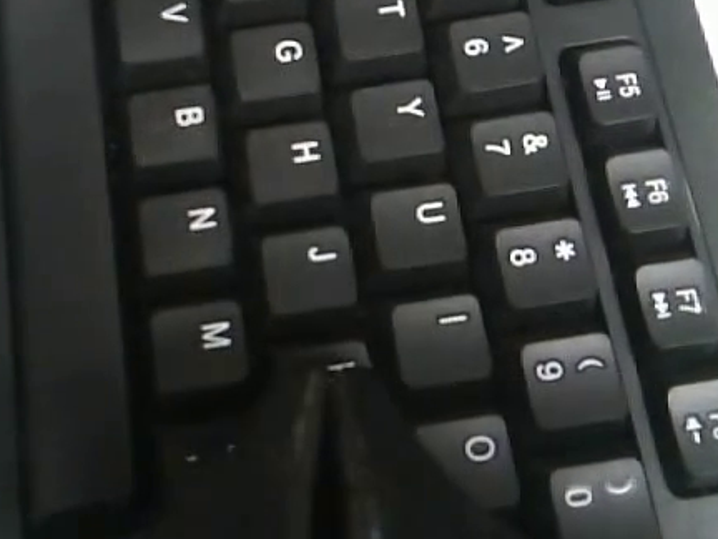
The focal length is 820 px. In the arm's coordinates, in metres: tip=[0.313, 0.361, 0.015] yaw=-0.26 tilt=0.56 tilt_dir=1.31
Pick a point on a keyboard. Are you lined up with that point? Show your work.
Keyboard: pixel (396, 125)
Spot straight below the gripper: (325, 469)
Offset right in the image: about 0.012 m
Offset up in the image: about 0.057 m
Image right, in the arm's axes = (cos(yaw), sin(yaw)) = (cos(-0.26), sin(-0.26)) = (0.966, -0.257)
Image up, in the arm's axes = (-sin(yaw), cos(yaw)) = (0.257, 0.966)
Move = offset right * image right + offset up * image up = 0.012 * (0.966, -0.257) + 0.057 * (0.257, 0.966) = (0.026, 0.052) m
Target = tip + move = (0.313, 0.361) + (0.026, 0.052) = (0.339, 0.413) m
Distance to move = sqrt(0.026^2 + 0.052^2) = 0.058 m
Lined up (within 0.02 m)? 0.058 >= 0.02, so no
